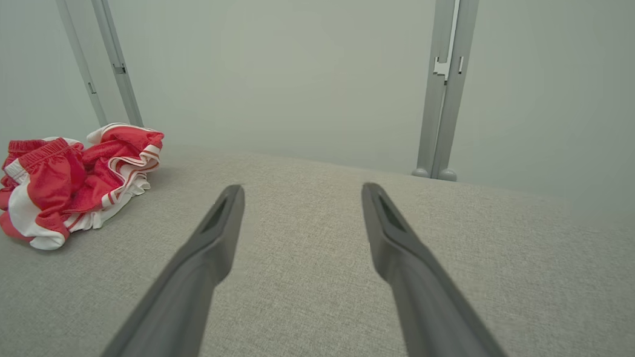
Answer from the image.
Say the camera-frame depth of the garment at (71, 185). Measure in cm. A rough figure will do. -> 32 centimetres
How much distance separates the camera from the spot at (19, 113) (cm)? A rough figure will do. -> 62 centimetres
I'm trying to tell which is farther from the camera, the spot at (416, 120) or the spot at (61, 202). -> the spot at (416, 120)
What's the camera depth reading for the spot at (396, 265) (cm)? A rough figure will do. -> 8 centimetres
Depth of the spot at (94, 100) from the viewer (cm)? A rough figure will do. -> 78 centimetres
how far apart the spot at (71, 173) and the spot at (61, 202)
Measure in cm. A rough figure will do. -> 4 centimetres
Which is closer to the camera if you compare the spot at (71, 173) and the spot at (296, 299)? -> the spot at (296, 299)
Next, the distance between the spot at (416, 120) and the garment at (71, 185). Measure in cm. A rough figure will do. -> 62 centimetres
